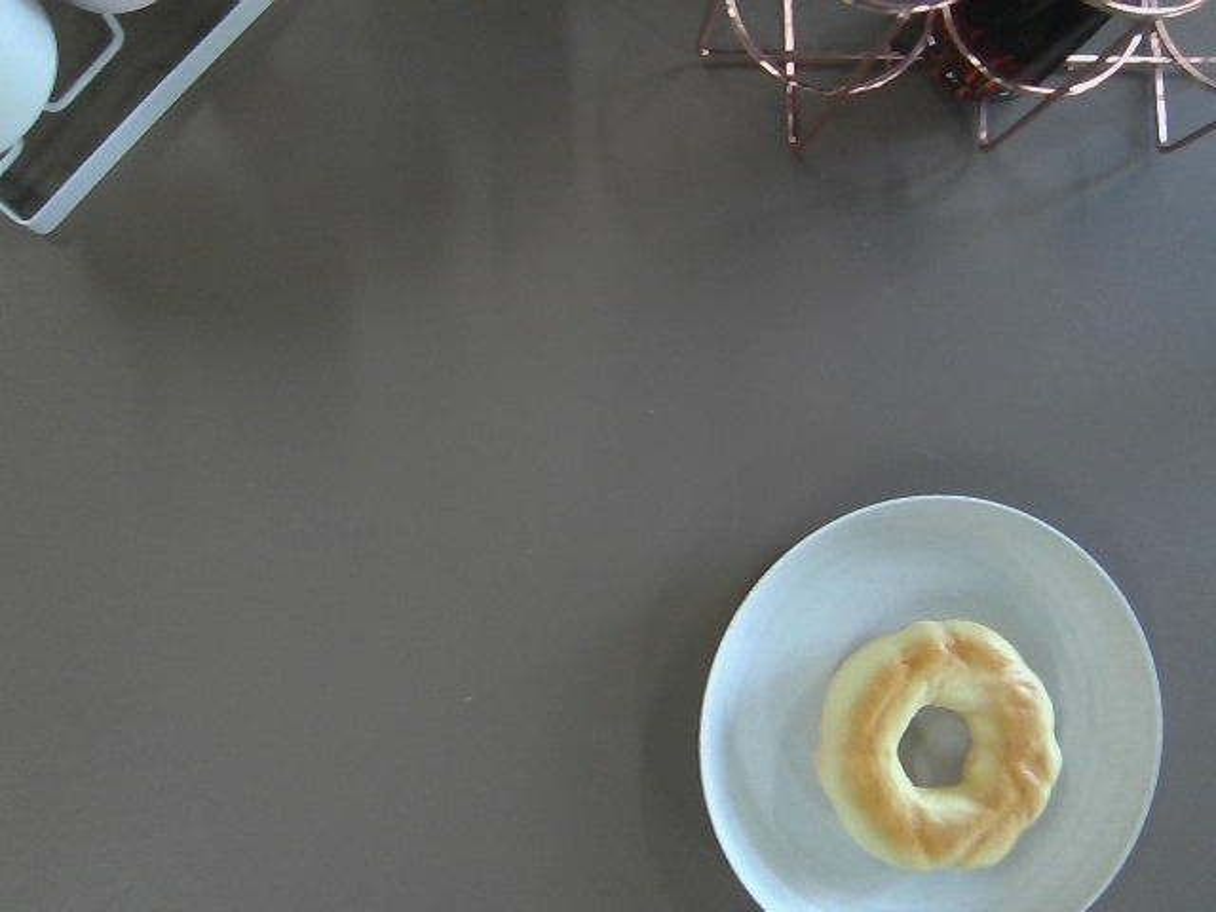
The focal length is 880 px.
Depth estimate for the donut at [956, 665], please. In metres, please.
Depth: 0.364 metres.
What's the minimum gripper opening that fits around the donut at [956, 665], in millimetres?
Close to 100 millimetres.
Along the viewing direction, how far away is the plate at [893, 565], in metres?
The plate at [893, 565] sits about 0.389 metres away.
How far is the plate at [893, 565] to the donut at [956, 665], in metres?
approx 0.049 metres
